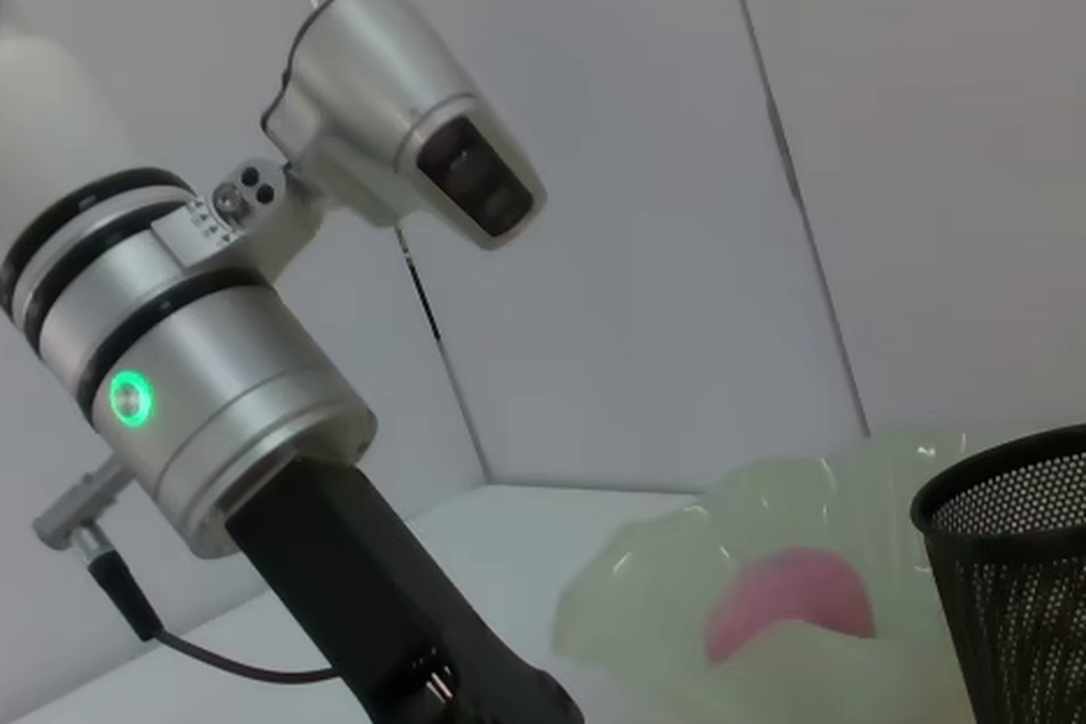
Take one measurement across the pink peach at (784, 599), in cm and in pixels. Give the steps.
Actual size ≈ 6.0 cm
Endpoints: (713, 612), (864, 586)
Size in pixels = √((864 - 713)² + (612 - 586)²) = 153 px
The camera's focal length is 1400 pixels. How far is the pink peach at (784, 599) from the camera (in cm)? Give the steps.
Depth = focal length · actual size / size in pixels = 1400 · 6.0 / 153 = 54.9 cm
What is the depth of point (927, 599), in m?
0.588
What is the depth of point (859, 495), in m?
0.637
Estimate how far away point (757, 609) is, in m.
0.555
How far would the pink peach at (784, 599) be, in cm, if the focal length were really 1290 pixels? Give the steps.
Depth = focal length · actual size / size in pixels = 1290 · 6.0 / 153 = 50.6 cm
